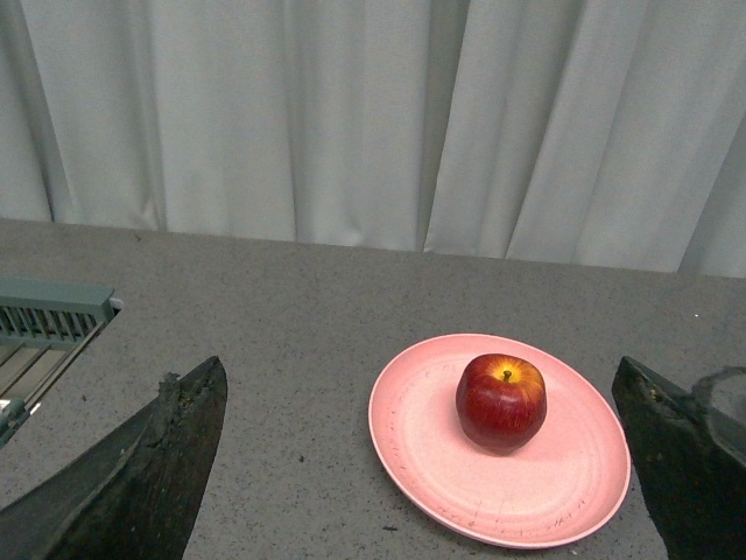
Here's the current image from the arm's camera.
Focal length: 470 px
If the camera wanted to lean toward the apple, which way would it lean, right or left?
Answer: right
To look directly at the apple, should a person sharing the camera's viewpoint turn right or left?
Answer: right
